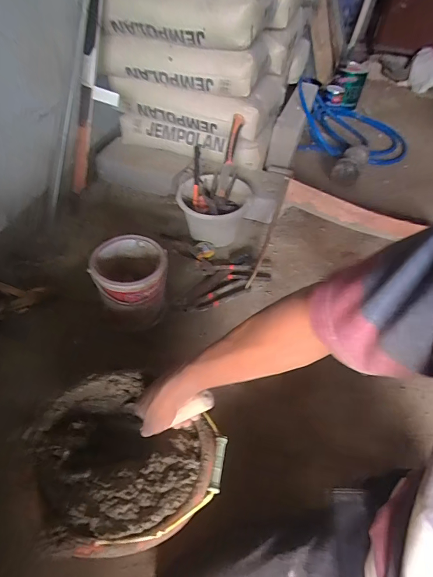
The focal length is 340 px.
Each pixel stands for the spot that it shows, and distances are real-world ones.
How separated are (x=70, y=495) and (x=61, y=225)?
0.87m

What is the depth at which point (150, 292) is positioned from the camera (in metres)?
0.83

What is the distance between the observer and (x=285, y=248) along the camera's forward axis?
1.14 metres

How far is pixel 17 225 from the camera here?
105.3cm

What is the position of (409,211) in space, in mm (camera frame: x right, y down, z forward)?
(814, -321, 1462)

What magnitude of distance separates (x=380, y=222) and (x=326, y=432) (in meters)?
0.69

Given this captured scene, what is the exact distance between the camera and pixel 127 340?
868 mm

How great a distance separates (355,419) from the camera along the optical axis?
30.55 inches

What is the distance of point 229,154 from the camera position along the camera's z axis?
108.7cm

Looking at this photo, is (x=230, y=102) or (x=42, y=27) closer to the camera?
(x=42, y=27)

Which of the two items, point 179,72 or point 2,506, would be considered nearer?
point 2,506

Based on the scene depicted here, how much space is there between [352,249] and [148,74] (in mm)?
861

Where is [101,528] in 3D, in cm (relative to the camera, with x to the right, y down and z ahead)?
(-15.8, 33.1, 46.5)

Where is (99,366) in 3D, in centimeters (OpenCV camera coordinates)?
(-28.4, 19.2, 83.5)

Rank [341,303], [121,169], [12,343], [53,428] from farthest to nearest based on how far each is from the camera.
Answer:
1. [121,169]
2. [12,343]
3. [53,428]
4. [341,303]

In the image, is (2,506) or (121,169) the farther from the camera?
(121,169)

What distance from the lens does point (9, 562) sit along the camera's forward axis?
0.56 metres

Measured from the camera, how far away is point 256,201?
1.12 m

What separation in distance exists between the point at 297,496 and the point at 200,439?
0.866 ft

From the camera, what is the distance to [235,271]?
1055mm

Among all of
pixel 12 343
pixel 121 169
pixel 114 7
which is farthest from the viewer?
pixel 121 169

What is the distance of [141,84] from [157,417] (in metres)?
1.08

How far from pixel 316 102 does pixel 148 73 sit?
0.84m
